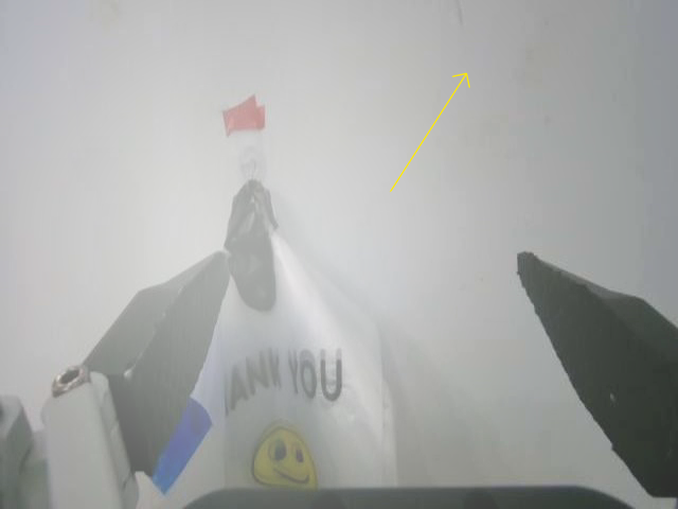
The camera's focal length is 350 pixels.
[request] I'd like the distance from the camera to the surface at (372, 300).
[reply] 39.7 cm
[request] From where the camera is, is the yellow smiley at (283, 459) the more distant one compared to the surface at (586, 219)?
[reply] yes
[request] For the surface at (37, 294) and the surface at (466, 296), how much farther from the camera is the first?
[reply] 22.8 cm
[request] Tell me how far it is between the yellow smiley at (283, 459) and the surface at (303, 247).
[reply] 19.4 cm
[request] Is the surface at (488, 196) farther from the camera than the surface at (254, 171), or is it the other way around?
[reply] the surface at (254, 171)
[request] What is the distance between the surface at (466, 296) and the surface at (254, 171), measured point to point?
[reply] 27.6 cm
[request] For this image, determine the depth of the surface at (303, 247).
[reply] 41.9 cm
